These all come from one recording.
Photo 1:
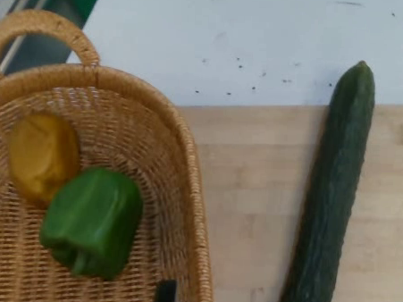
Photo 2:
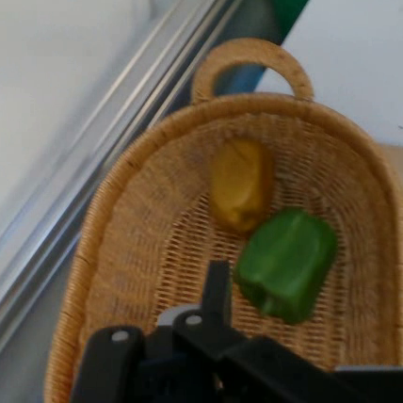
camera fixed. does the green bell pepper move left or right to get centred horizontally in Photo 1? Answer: right
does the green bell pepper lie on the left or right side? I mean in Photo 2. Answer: right
